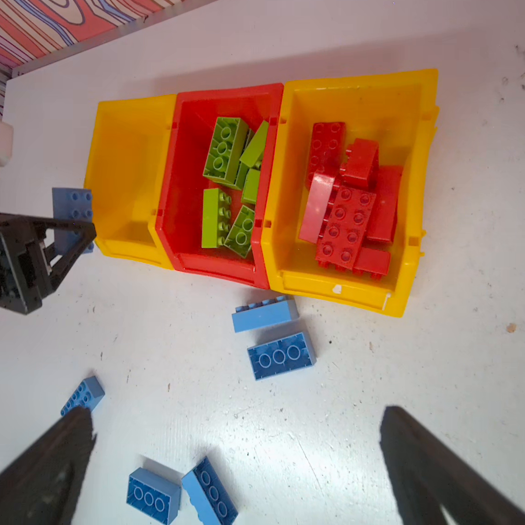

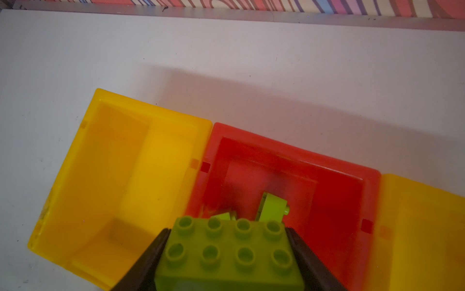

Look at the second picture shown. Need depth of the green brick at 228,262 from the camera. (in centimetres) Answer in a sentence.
The green brick at 228,262 appears at a camera distance of 6.8 cm.

